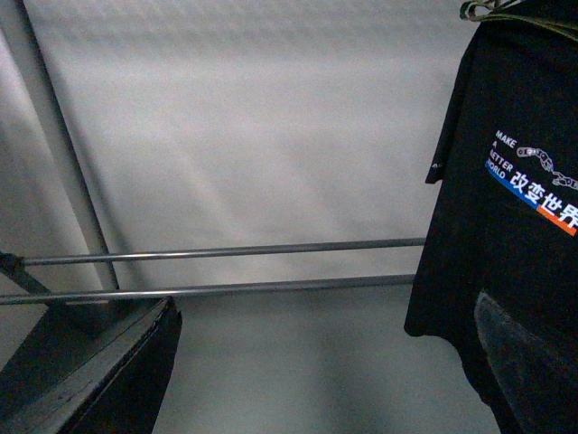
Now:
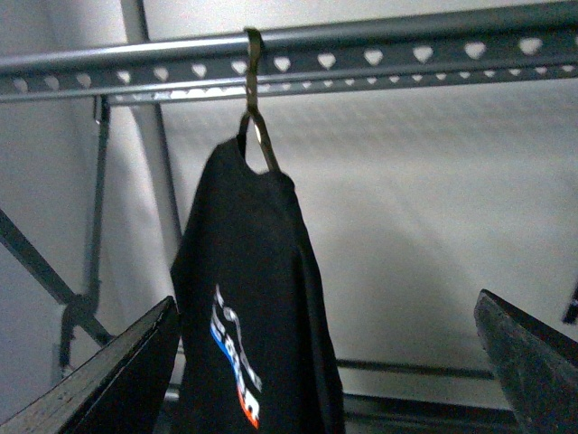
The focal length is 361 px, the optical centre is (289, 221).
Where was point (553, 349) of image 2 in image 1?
on the gripper
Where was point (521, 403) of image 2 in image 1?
on the gripper
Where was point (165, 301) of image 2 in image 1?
on the gripper
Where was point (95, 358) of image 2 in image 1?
on the gripper
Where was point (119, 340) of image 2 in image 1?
on the gripper
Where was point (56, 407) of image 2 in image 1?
on the gripper
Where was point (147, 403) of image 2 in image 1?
on the gripper
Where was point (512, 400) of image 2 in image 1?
on the gripper
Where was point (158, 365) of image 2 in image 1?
on the gripper
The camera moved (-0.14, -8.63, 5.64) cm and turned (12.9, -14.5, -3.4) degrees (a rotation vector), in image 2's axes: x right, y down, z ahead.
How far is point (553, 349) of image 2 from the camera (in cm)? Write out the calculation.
Same point in image 1: it moves with the camera, so can't triangulate
Estimated depth: about 7.4 cm
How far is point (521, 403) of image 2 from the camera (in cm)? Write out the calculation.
Same point in image 1: it moves with the camera, so can't triangulate
Estimated depth: about 8.3 cm
